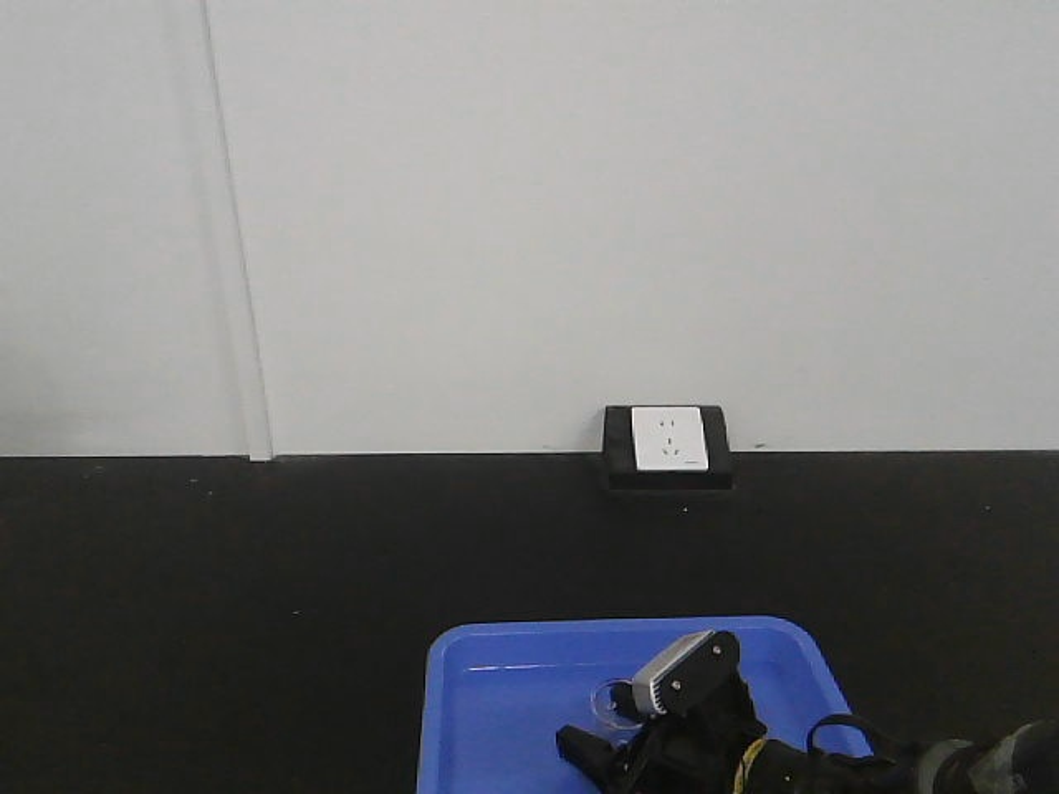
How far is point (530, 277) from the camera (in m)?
0.958
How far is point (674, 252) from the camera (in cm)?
94.2
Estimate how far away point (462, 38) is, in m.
0.850
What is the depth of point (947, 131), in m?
0.896
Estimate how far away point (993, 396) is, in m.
1.030
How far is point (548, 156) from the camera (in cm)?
89.5
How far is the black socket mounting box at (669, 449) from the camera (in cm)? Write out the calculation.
True size ≈ 11.0 cm
Edge pixels: (669, 406), (669, 492)
Apparent size = 492 - 406 = 86 px
Focal length ≈ 810 px
Depth = focal length * true size / apparent size = 810 * 11.0 / 86 = 103.6 cm
